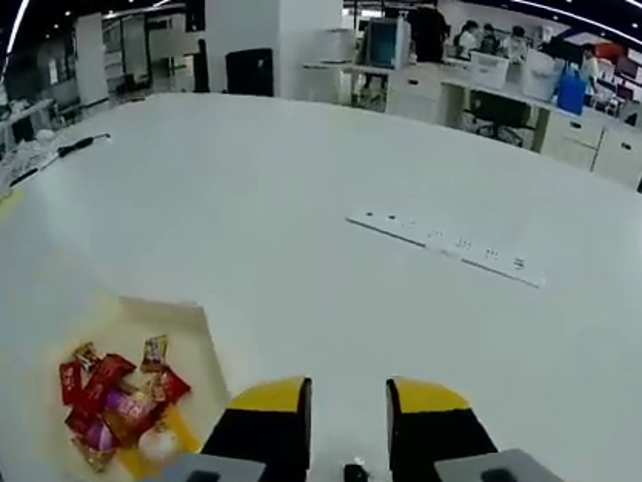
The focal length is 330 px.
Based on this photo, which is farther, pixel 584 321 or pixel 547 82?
pixel 547 82

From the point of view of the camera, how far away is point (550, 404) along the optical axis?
0.221m

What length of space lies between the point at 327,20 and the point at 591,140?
2677mm

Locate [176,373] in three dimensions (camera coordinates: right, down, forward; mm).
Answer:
(-136, 122, 264)

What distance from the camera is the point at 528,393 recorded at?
235mm

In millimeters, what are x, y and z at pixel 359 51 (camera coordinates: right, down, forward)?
(283, -1523, 2291)

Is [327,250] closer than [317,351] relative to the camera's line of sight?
No

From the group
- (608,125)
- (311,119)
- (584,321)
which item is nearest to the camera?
(584,321)

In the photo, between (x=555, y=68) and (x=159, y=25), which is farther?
(x=159, y=25)

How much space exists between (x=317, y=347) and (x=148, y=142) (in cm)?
82.6

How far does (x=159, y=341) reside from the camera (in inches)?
11.21

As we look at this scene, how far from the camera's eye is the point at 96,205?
0.538 metres

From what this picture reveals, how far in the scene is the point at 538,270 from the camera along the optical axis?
1.223ft

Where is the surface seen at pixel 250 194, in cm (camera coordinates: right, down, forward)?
(-12.2, -7.8, 54.5)

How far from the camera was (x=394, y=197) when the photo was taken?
53.1cm

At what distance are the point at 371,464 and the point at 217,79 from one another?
3.574 m

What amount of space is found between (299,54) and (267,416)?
3.176 m

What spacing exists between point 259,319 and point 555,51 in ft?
20.210

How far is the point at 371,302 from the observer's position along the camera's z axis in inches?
13.64

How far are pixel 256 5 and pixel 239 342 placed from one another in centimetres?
306.0

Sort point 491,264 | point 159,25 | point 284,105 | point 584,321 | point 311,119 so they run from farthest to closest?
point 159,25 > point 284,105 > point 311,119 > point 491,264 > point 584,321

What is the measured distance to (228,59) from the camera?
7.967 ft

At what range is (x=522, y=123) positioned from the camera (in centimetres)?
256.7
